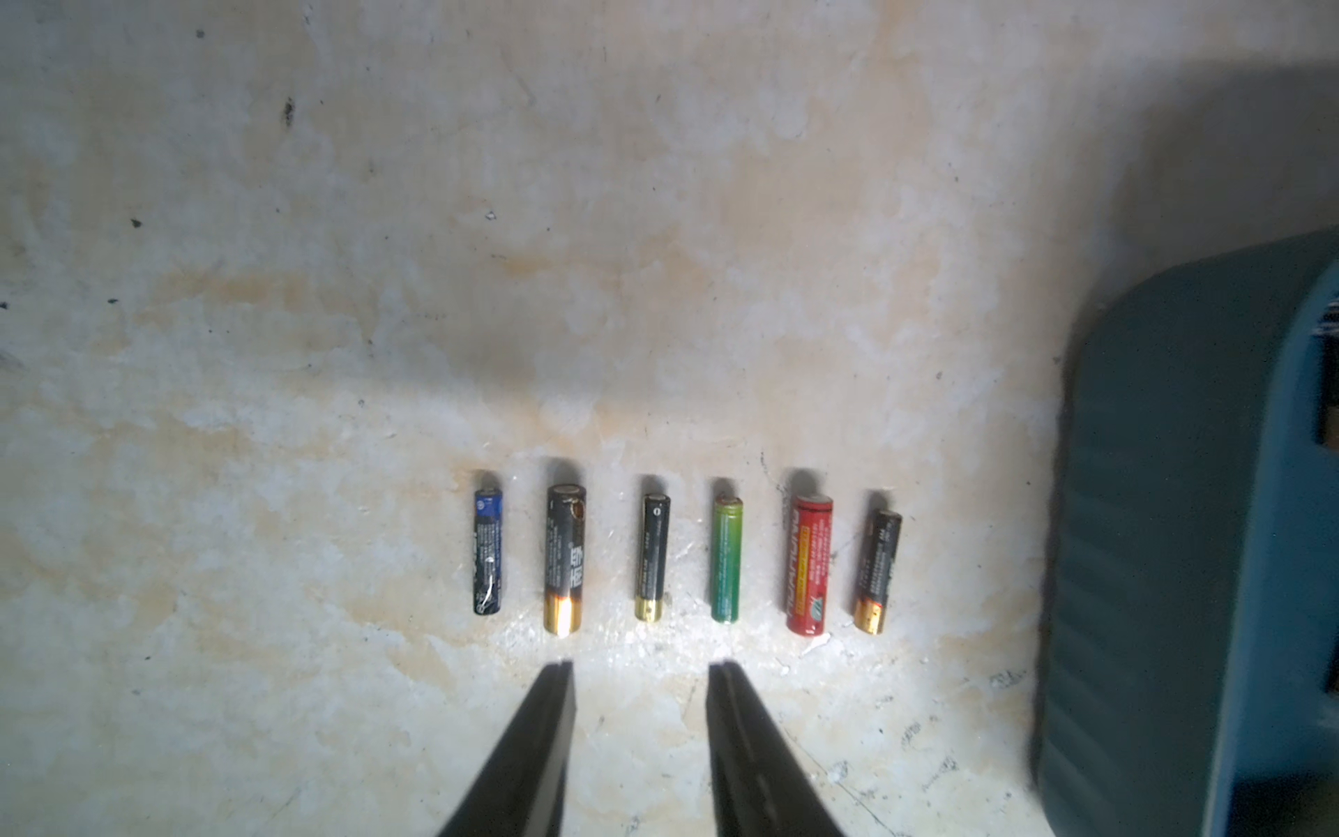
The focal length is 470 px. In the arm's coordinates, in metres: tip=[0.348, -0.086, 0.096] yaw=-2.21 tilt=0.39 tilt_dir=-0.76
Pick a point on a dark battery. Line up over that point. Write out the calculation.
Dark battery: pixel (485, 498)
Going straight down, the gripper lands at: (643, 553)
Error right in the picture ≈ -0.055 m
Error up in the picture ≈ 0.020 m
Picture right, in the arm's axes = (cos(yaw), sin(yaw)) = (cos(-2.21), sin(-2.21)) = (-0.597, -0.803)
Picture up, in the arm's axes = (-sin(yaw), cos(yaw)) = (0.803, -0.597)
Move = error right * picture right + error up * picture up = -0.055 * (-0.597, -0.803) + 0.020 * (0.803, -0.597) = (0.049, 0.032) m
New position = tip + move = (0.348, -0.086) + (0.049, 0.032) = (0.397, -0.054) m
Distance to move = sqrt(0.049^2 + 0.032^2) = 0.059 m
Already lined up (within 0.02 m)? 0.059 >= 0.02, so no
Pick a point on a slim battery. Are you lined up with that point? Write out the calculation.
Slim battery: pixel (653, 503)
Going straight down, the gripper lands at: (643, 553)
Error right in the picture ≈ 0.003 m
Error up in the picture ≈ 0.017 m
Picture right, in the arm's axes = (cos(yaw), sin(yaw)) = (cos(-2.21), sin(-2.21)) = (-0.597, -0.803)
Picture up, in the arm's axes = (-sin(yaw), cos(yaw)) = (0.803, -0.597)
Move = error right * picture right + error up * picture up = 0.003 * (-0.597, -0.803) + 0.017 * (0.803, -0.597) = (0.012, -0.013) m
New position = tip + move = (0.348, -0.086) + (0.012, -0.013) = (0.360, -0.099) m
Distance to move = sqrt(0.012^2 + (-0.013)^2) = 0.018 m
Lined up (within 0.02 m)? 0.018 < 0.02, so yes
